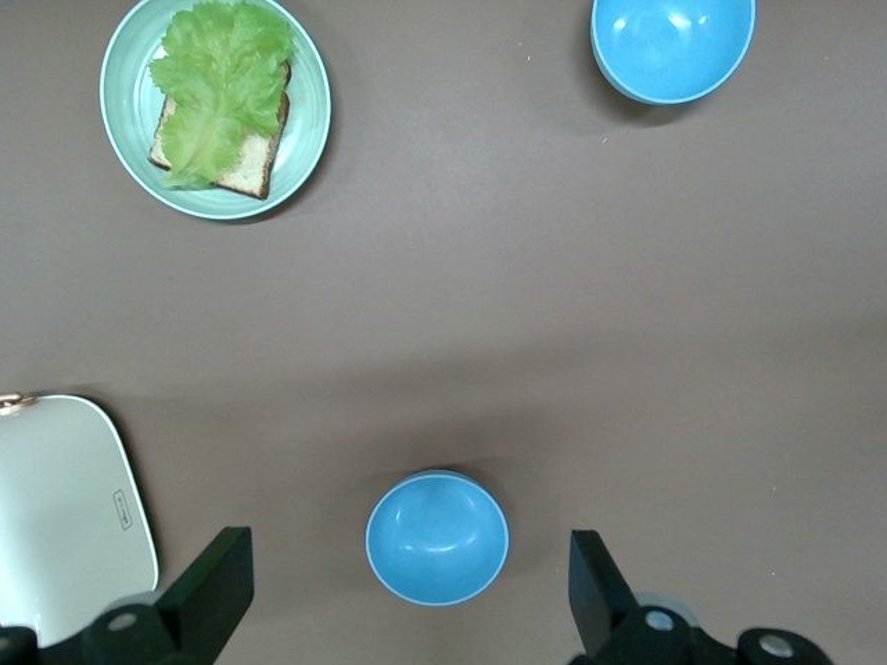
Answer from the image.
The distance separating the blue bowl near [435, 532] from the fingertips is four hundred three millimetres.
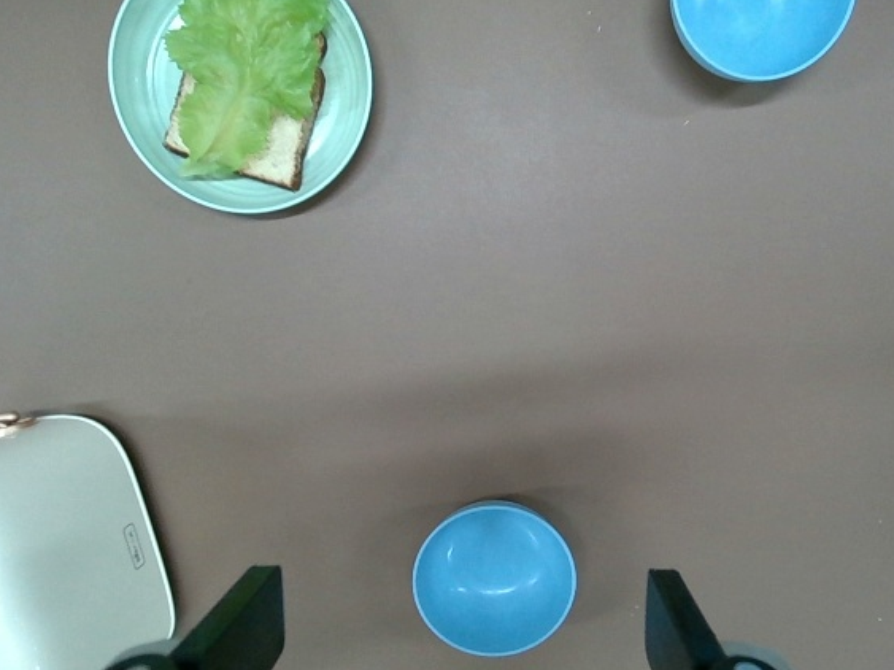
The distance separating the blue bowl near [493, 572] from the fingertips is four hundred three millimetres.
